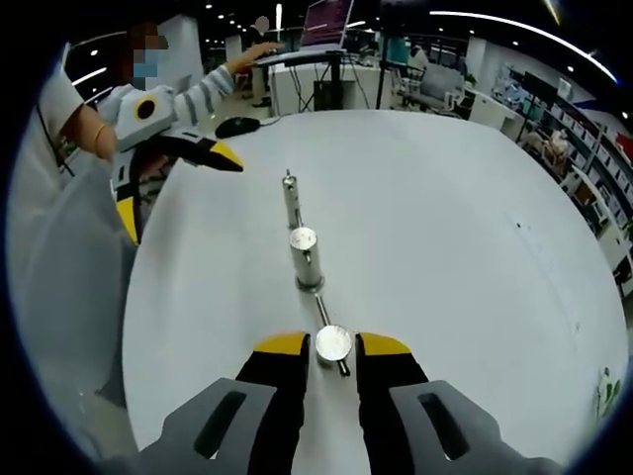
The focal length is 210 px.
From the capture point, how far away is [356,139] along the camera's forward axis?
0.375 m

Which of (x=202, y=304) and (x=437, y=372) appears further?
(x=202, y=304)

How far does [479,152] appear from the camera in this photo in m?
0.395

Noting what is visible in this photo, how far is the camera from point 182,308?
169 millimetres

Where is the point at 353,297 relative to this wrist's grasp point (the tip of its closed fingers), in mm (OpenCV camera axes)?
(21, -12, 57)

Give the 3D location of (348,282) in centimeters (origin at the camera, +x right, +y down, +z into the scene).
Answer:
(2.1, 3.7, 19.2)

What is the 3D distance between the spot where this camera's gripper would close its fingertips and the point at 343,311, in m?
0.051

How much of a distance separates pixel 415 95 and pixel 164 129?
2.759m

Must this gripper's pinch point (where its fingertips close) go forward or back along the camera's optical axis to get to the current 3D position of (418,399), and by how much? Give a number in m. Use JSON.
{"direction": "back", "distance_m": 0.077}

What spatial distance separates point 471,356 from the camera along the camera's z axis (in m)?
0.139

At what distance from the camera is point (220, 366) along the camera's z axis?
0.457 ft

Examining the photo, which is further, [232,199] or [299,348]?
[232,199]

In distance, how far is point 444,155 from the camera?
0.356 m

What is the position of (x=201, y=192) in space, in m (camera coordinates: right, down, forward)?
(-0.195, -0.078, 0.279)

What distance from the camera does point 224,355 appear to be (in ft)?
0.478

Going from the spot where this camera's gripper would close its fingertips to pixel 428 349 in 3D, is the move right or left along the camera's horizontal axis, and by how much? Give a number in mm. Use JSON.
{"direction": "right", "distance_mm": 85}

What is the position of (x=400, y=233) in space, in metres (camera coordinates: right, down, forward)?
(0.084, -0.011, 0.228)

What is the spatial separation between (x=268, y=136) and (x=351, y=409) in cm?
46.2

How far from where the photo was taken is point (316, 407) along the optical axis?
12.4 cm

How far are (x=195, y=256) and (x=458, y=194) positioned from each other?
378mm

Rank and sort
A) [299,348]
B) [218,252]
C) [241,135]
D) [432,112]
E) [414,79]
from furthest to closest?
1. [432,112]
2. [414,79]
3. [241,135]
4. [218,252]
5. [299,348]

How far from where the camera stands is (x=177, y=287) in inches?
7.18

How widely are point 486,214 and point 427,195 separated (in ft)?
0.348

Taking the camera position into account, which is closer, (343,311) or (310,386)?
(310,386)

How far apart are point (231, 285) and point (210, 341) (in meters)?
0.061

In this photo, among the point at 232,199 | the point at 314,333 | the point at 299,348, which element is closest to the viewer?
the point at 299,348

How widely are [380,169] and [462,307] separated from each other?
0.755 feet
